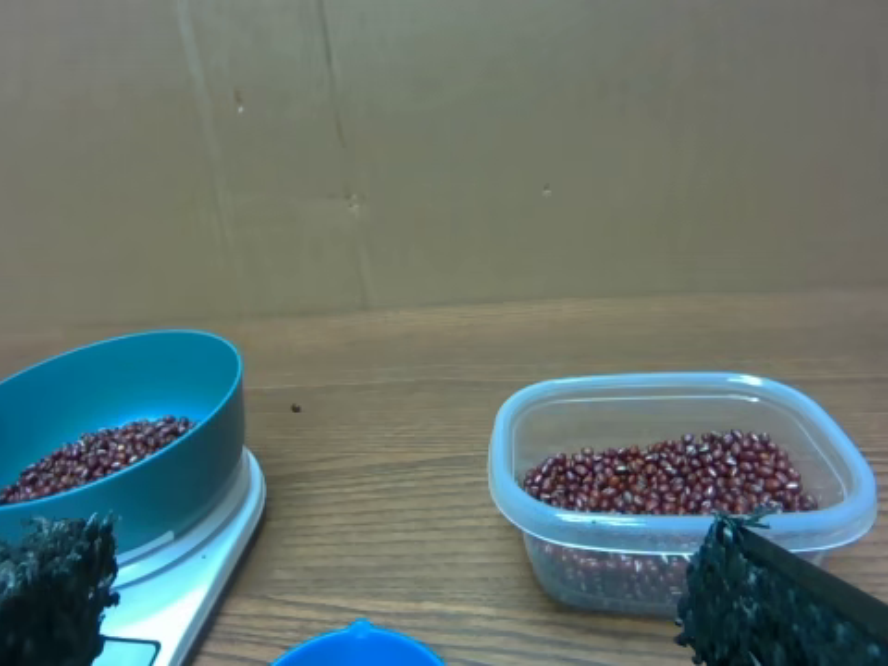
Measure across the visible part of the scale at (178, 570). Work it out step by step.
True span: about 4.7 cm
Opposite edges: (145, 545), (226, 586)
Span in the image = sqrt((226 - 145)^2 + (586 - 545)^2) = 91 px
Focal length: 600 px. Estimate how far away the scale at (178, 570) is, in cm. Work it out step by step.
Depth = focal length * true span / span in the image = 600 * 4.7 / 91 = 31.0 cm
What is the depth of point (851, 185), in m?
0.530
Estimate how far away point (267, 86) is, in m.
0.575
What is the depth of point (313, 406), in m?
0.489
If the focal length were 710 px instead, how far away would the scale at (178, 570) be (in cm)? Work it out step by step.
Depth = focal length * true span / span in the image = 710 * 4.7 / 91 = 36.7 cm
